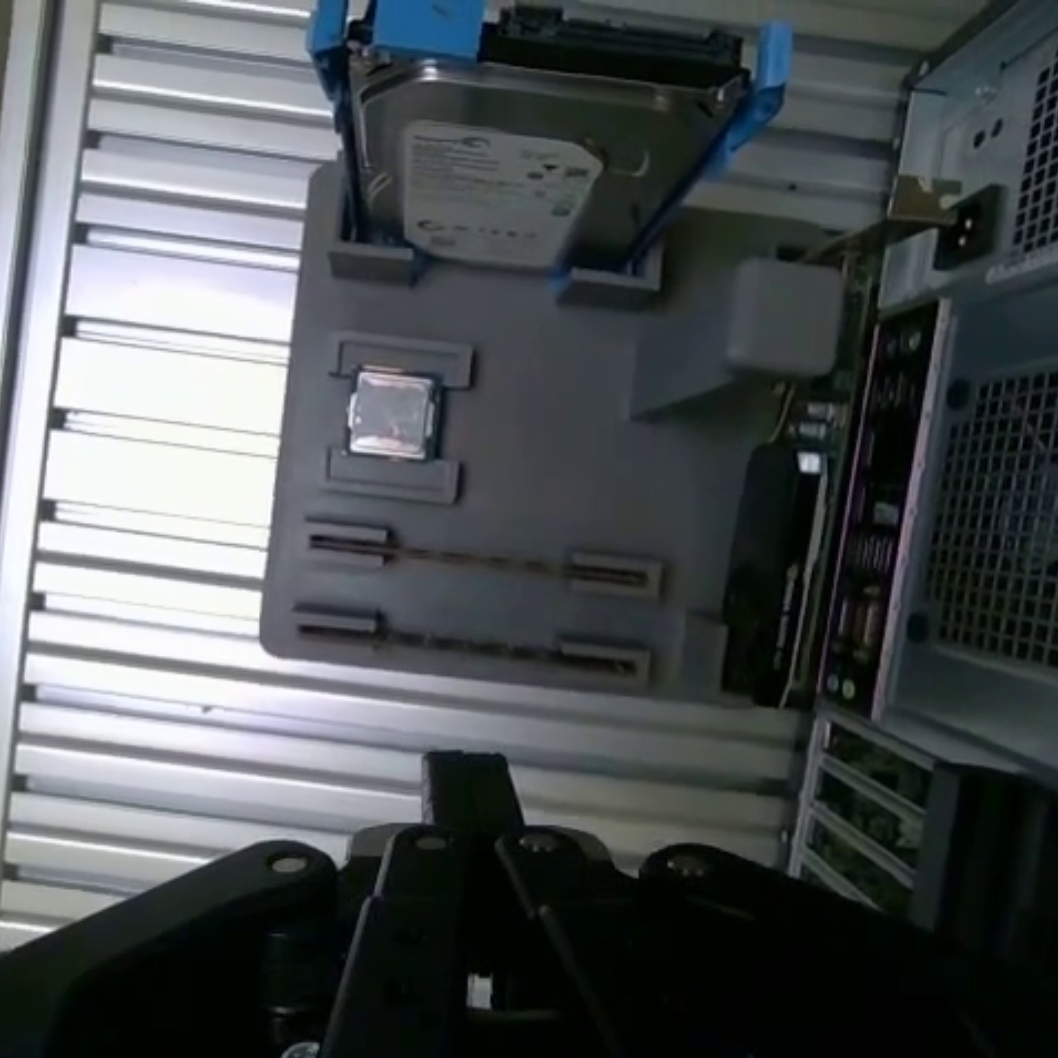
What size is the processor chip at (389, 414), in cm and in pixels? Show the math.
Actual span ≈ 3.6 cm
Edges: (348, 409), (436, 420)
Span in pixels = sqrt((436 - 348)^2 + (420 - 409)^2) = 89 px
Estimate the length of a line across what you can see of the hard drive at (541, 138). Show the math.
Actual span ≈ 10.9 cm
Edges: (337, 121), (728, 155)
Span in pixels = sqrt((728 - 337)^2 + (155 - 121)^2) = 392 px
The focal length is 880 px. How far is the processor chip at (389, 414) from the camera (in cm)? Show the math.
Depth = focal length * actual span / span in pixels = 880 * 3.6 / 89 = 35.6 cm
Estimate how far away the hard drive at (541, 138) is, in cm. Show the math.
Depth = focal length * actual span / span in pixels = 880 * 10.9 / 392 = 24.5 cm
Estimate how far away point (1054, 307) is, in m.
0.261
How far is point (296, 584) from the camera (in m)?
0.364
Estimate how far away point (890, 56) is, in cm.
36.4
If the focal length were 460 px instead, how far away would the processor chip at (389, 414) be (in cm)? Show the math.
Depth = focal length * actual span / span in pixels = 460 * 3.6 / 89 = 18.6 cm
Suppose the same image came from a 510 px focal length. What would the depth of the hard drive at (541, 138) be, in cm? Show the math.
Depth = focal length * actual span / span in pixels = 510 * 10.9 / 392 = 14.2 cm
